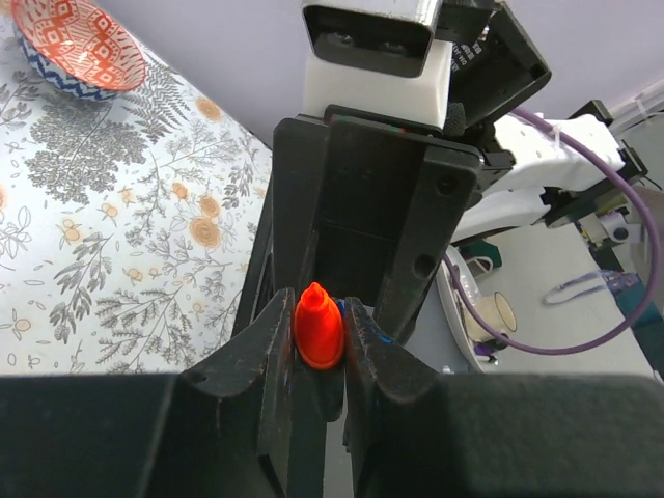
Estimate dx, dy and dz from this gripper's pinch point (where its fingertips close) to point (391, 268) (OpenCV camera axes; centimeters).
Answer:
(2.8, -1.2, 1.2)

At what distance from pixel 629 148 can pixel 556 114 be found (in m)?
0.264

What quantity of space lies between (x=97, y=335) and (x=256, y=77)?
44.6cm

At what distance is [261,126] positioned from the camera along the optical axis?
0.670 m

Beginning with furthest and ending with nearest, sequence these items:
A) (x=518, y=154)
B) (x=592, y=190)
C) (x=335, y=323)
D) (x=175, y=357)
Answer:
(x=592, y=190)
(x=175, y=357)
(x=518, y=154)
(x=335, y=323)

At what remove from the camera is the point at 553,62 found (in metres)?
0.565

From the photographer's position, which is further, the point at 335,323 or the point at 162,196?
the point at 162,196

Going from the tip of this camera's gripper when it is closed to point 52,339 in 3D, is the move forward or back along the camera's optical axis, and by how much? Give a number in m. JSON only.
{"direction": "forward", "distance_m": 0.152}

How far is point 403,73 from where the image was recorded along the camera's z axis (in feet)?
0.496

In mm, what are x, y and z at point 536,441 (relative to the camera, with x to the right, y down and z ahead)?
(16, 14, 31)

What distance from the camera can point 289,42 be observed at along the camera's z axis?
57.4 cm

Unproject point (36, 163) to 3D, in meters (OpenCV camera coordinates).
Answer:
(-0.254, -0.079, 0.356)

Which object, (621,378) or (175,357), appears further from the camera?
(175,357)

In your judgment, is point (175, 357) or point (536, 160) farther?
point (175, 357)

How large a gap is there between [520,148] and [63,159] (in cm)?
40.4

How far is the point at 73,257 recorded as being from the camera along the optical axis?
341 mm

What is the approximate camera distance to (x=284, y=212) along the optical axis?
16.6cm

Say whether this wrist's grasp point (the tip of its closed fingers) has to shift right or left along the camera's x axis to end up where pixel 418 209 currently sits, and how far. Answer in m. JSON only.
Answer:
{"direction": "right", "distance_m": 0.037}

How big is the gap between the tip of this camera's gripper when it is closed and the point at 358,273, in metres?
0.052

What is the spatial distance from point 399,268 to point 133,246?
312 mm

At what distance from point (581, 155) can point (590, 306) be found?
7.240 ft

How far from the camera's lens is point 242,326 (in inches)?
17.34

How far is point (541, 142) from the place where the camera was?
0.340 m

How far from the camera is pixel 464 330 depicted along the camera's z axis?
2.680 ft

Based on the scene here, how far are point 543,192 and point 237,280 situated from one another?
0.357 metres

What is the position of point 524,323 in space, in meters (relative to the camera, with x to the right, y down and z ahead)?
(1.176, 0.413, 2.373)

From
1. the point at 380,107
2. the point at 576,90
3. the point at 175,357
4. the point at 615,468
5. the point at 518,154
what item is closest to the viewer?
the point at 615,468
